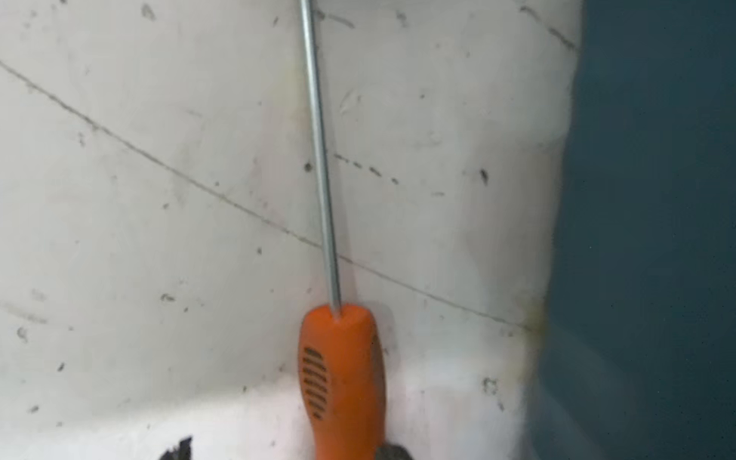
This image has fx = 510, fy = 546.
Input: How far off is the orange-handled screwdriver located at 342,410 from pixel 124,224, in centimetres? Return JSON.
Output: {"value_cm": 6.1}
Input: Report the point-to-point distance between pixel 28,4 and pixel 65,127. Give it in centimetres. Return JSON.
Output: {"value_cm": 2.4}
Input: Pixel 28,4 or the orange-handled screwdriver located at 342,410: which one is farther away from the camera? Return JSON.
Output: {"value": "orange-handled screwdriver located at 342,410"}
Input: Along the viewing direction, how far away is pixel 287,189, in centimetres? Return JSON.
Output: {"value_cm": 11.3}
Input: Would you say pixel 184,49 sits under 20 centimeters away from the camera? Return JSON.
Output: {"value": true}
Input: distance from camera to pixel 124,224, in centimetres? Return JSON.
Output: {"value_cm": 10.4}
Input: distance camera pixel 438,6
Give it in centimetres. Return JSON.
Output: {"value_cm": 11.3}
